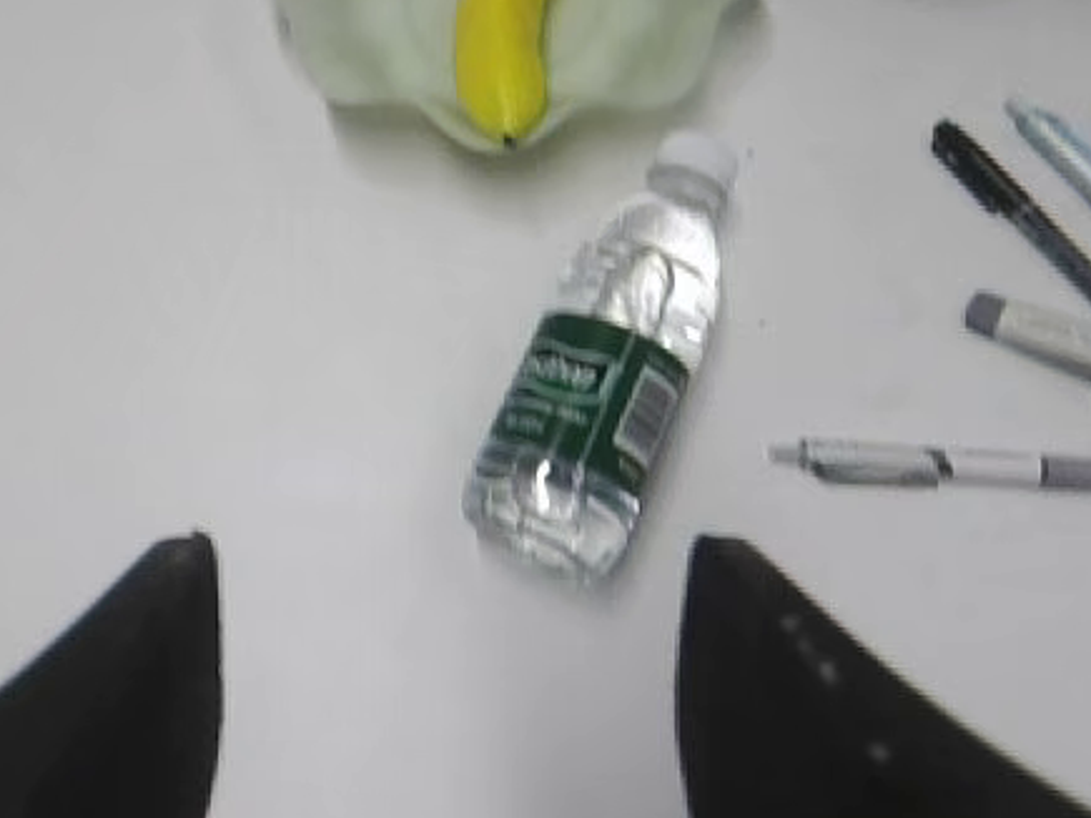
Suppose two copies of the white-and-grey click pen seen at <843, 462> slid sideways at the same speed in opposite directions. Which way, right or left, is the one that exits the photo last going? left
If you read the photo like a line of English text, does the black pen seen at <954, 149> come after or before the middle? after
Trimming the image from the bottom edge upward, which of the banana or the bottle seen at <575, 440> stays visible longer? the banana
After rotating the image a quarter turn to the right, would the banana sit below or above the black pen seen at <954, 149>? above
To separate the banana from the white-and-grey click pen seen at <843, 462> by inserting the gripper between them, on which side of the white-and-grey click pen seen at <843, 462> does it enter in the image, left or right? left
